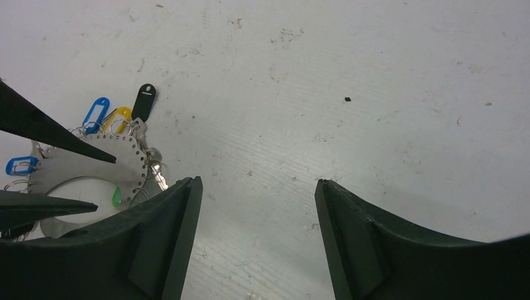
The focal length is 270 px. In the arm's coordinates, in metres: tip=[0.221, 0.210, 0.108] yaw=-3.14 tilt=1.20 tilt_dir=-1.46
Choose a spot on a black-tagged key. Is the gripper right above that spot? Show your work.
Black-tagged key: pixel (146, 96)
Going straight down, the gripper lands at: (288, 204)
Error right in the picture ≈ -0.164 m
Error up in the picture ≈ 0.128 m
Picture right, in the arm's axes = (cos(yaw), sin(yaw)) = (cos(-3.14), sin(-3.14)) = (-1.000, -0.002)
Picture up, in the arm's axes = (-sin(yaw), cos(yaw)) = (0.002, -1.000)
Move = error right × picture right + error up × picture up = -0.164 × (-1.000, -0.002) + 0.128 × (0.002, -1.000) = (0.164, -0.128) m
Target = tip + move = (0.221, 0.210) + (0.164, -0.128) = (0.385, 0.082) m
Distance to move = √(0.164² + (-0.128)²) = 0.208 m
Lined up (within 0.02 m)? 0.208 ≥ 0.02, so no
